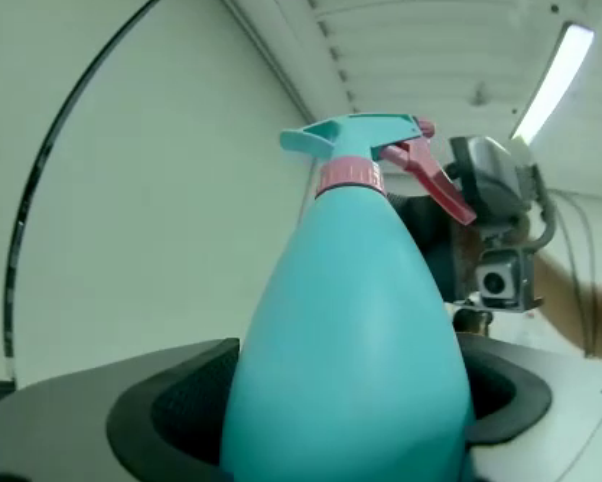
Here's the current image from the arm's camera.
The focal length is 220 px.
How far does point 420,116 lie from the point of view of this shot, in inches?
72.3 inches.
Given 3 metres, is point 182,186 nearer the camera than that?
Yes.
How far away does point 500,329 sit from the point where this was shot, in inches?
Roughly 69.8 inches.
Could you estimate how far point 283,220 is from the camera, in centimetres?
Maybe 186.0 centimetres.
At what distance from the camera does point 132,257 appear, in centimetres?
It's roughly 86.0 centimetres from the lens.
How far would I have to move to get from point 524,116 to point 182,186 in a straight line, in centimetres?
Approximately 230.5 centimetres.
